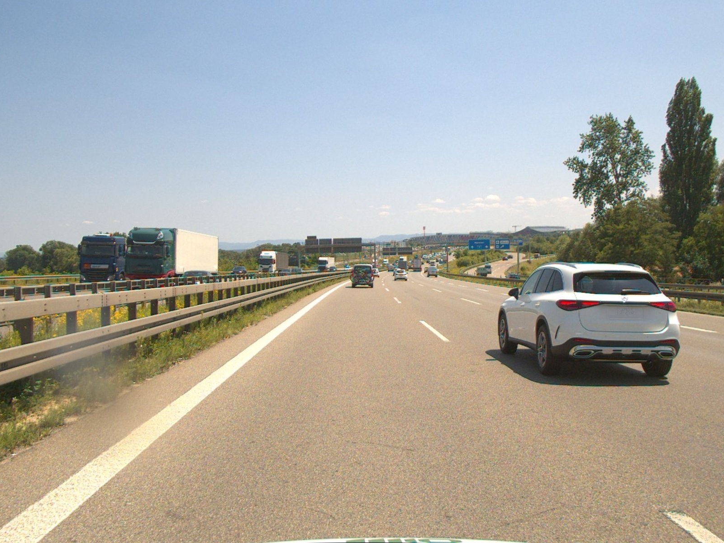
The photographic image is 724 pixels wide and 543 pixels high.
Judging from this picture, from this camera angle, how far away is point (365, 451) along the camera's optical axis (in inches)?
244

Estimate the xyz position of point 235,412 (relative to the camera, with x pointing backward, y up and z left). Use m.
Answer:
(-7.71, -1.42, 1.33)

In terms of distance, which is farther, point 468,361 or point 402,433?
point 468,361

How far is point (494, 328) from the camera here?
63.4 feet

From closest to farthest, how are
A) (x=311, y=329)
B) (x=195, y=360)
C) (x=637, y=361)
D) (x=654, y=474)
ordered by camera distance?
(x=654, y=474) → (x=637, y=361) → (x=195, y=360) → (x=311, y=329)

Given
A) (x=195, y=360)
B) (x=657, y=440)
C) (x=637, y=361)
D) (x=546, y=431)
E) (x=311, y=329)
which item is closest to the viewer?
(x=657, y=440)

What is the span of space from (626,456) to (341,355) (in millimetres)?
7349

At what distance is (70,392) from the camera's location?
856 cm

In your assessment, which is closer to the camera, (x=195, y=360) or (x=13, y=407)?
(x=13, y=407)

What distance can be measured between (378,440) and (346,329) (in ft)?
39.7

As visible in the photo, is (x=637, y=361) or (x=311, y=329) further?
(x=311, y=329)

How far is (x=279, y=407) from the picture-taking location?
812 cm

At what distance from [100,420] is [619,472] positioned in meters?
4.98

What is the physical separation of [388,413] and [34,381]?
394cm

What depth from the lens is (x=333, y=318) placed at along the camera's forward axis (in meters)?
22.5

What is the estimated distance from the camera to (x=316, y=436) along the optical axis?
677 centimetres

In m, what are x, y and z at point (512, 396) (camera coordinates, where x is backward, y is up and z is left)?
(-8.96, -1.46, -1.85)

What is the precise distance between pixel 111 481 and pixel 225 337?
1072cm

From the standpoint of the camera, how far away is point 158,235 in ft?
155

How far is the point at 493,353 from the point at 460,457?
768 centimetres

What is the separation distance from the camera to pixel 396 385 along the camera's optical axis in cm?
967

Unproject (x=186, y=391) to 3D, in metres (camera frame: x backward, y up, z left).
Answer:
(-9.05, -1.42, 2.17)

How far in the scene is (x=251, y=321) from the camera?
2073cm
